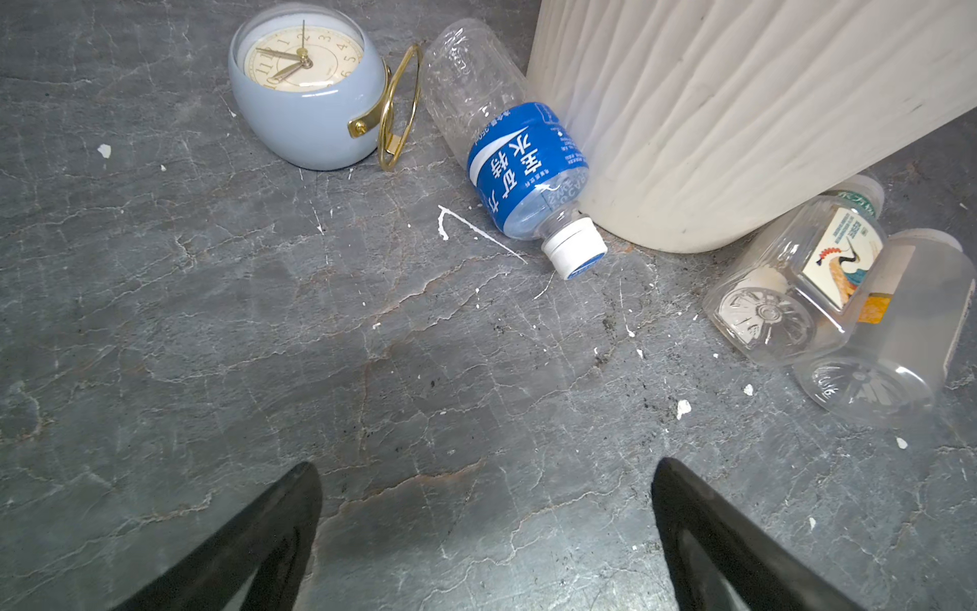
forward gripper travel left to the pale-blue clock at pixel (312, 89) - 15.2 cm
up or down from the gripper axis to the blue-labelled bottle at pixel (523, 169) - Up
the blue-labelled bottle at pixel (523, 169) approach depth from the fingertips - 12.6 cm
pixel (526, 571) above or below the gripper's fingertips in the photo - Below
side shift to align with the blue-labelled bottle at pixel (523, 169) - Right: 2.1 cm
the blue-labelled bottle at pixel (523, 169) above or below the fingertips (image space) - Above
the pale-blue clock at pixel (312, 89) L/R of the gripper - Left
